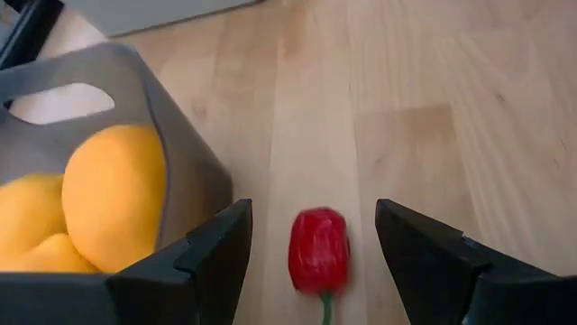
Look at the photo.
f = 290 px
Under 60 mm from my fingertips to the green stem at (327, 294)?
Yes.
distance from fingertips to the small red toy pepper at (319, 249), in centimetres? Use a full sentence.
The small red toy pepper at (319, 249) is located 1.2 cm from the end effector's fingertips.
